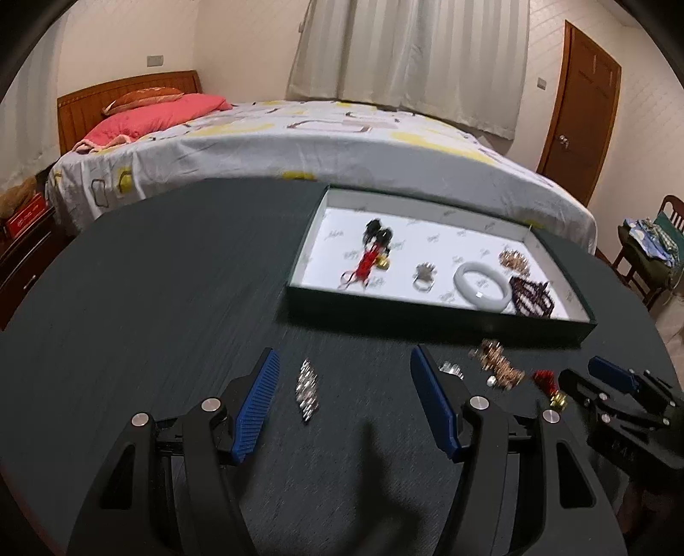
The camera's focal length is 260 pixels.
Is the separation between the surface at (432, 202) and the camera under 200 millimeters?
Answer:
No
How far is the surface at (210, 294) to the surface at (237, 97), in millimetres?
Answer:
2102 millimeters
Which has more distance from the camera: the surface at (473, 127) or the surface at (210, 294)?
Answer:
The surface at (473, 127)
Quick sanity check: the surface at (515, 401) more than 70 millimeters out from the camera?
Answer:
Yes
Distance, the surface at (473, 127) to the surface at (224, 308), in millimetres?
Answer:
1996 millimeters
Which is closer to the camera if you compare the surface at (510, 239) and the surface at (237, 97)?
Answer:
The surface at (510, 239)
